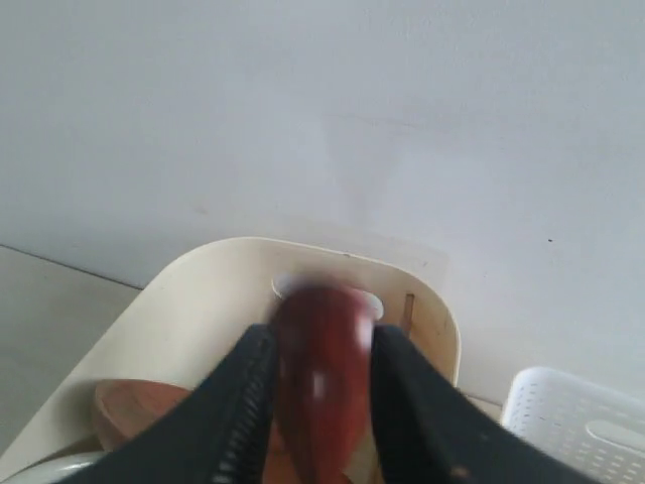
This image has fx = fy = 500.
Query: If the hand keeps moving straight where it points, how far until the fingertips are level with the white basket @ x=586, y=424?
A. 18.9 centimeters
B. 13.1 centimeters
C. 9.1 centimeters
D. 27.3 centimeters
Result: B
Query: Estimate the left/right move needed to align the gripper with the white basket @ x=586, y=424.
A. right by 15.5 centimeters
B. left by 15.5 centimeters
Result: A
